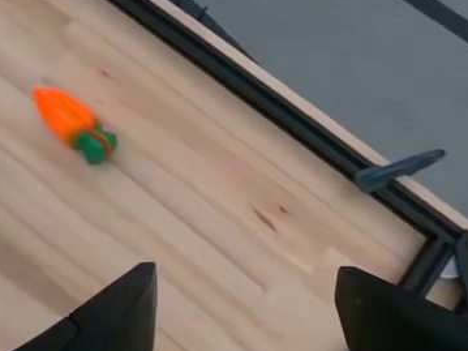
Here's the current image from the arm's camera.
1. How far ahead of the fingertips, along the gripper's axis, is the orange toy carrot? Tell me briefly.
11.5 in more.
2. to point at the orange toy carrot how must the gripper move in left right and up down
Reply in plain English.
5.2 in left and 0.1 in up in the gripper's own frame.
